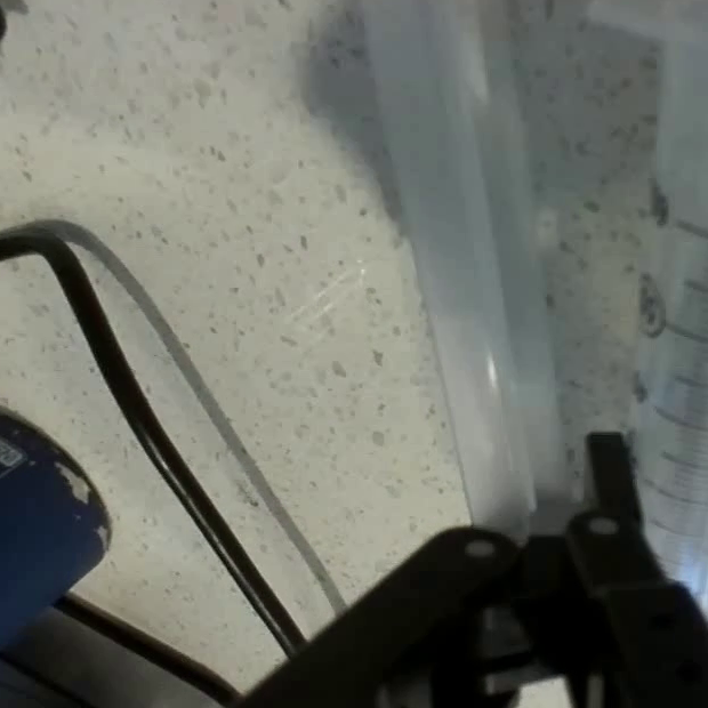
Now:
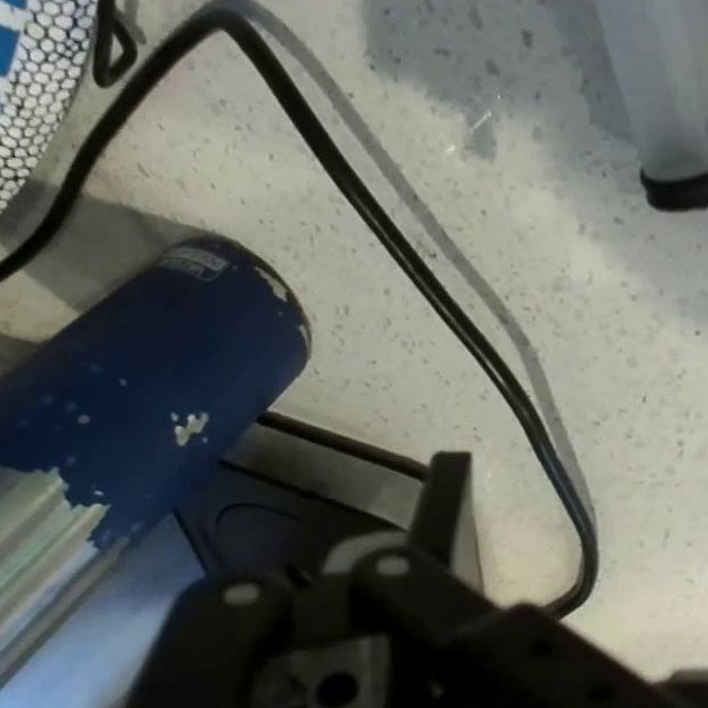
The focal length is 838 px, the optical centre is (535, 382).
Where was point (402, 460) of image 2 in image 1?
[197, 667]
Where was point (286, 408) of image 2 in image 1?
[74, 588]
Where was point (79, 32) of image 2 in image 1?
out of view
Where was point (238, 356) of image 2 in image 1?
[13, 570]
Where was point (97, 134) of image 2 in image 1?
out of view
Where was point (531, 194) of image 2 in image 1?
[364, 484]
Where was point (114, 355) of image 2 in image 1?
out of view
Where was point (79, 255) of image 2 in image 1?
out of view
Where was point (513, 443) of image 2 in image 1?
hidden
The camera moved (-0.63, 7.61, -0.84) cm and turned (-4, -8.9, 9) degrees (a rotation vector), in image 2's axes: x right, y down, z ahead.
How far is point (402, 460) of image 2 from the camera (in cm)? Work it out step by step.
In image 1: (197, 667)
Lens distortion: small
Without the rotation = (197, 667) rotated by (4, 8.9, -9) degrees = (386, 628)
Parallax in y = 628 - 460 = 168 px
Pixels from centre = 628 - 382 = 246 px
Depth = (focal length * move down - pixels from centre * move ahead) / parallax = (838 * 7.61 - 246 * (-0.84)) / 168 = (6377.18 - (-206.64)) / 168 = 6583.82 / 168 = 39.2 cm
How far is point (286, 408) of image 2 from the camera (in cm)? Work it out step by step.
In image 1: (74, 588)
Lens distortion: small
Without the rotation = (74, 588) rotated by (4, 8.9, -9) degrees = (266, 570)
Parallax in y = 570 - 408 = 162 px
Pixels from centre = 570 - 382 = 188 px
Depth = (focal length * move down - pixels from centre * move ahead) / parallax = (838 * 7.61 - 188 * (-0.84)) / 162 = (6377.18 - (-157.92)) / 162 = 6535.1 / 162 = 40.3 cm
